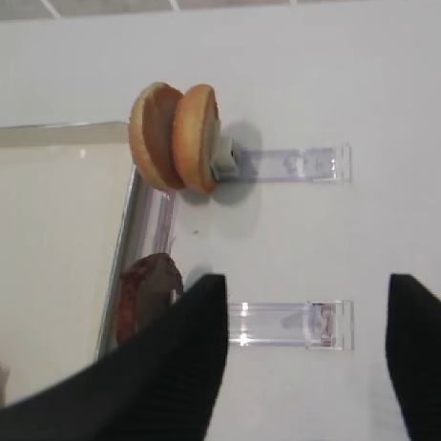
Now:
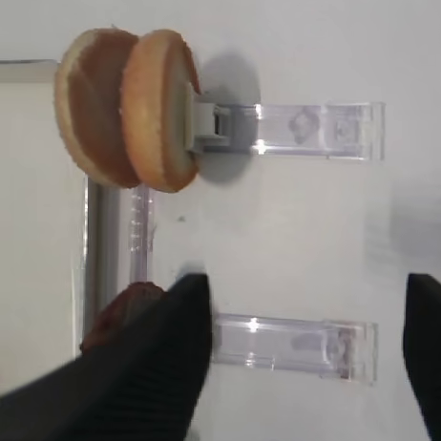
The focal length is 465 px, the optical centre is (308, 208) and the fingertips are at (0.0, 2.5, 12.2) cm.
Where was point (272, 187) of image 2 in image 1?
[269, 205]
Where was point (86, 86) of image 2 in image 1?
[153, 108]
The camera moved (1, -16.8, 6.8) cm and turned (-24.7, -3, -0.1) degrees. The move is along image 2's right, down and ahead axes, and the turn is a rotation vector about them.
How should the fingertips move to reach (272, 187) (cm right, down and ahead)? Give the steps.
In image 1: (269, 205)
Lens distortion: small
Without the rotation = (269, 205) rotated by (24.7, 3, 0.1) degrees = (291, -9)
Shift in y = -9 - 187 = -196 px
Pixels from centre = -9 - 208 = -217 px
Depth = (focal length * move down - pixels from centre * move ahead) / shift = (465 * (-16.8) - (-217) * 6.8) / (-196) = (-7812 - (-1475.6)) / (-196) = -6336.4 / (-196) = 32.3 cm
Right of the camera = (x - centre x) * depth / focal length = (272 - 308) * 32.3 / 465 = -2.5 cm
Down from the camera = (y - centre y) * depth / focal length = (187 - 208) * 32.3 / 465 = -1.5 cm
Offset = (right, down, depth) - fingertips = (-2.5, -1.5, 32.3) - (0.0, 2.5, 12.2) = (-2.5, -4.0, 20.1) cm
Is that point where the fingertips would close? no
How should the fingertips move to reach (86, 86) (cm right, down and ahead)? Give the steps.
In image 1: (153, 108)
Lens distortion: small
Without the rotation = (153, 108) rotated by (24.7, 3, 0.1) degrees = (150, -136)
Shift in y = -136 - 86 = -222 px
Pixels from centre = -136 - 208 = -344 px
Depth = (focal length * move down - pixels from centre * move ahead) / shift = (465 * (-16.8) - (-344) * 6.8) / (-222) = (-7812 - (-2339.2)) / (-222) = -5472.8 / (-222) = 24.7 cm
Right of the camera ~ -11.6 cm
Down from the camera ~ -6.4 cm
Offset = (right, down, depth) - fingertips = (-11.6, -6.4, 24.7) - (0.0, 2.5, 12.2) = (-11.6, -8.9, 12.5) cm
Is that point where the fingertips would close? no
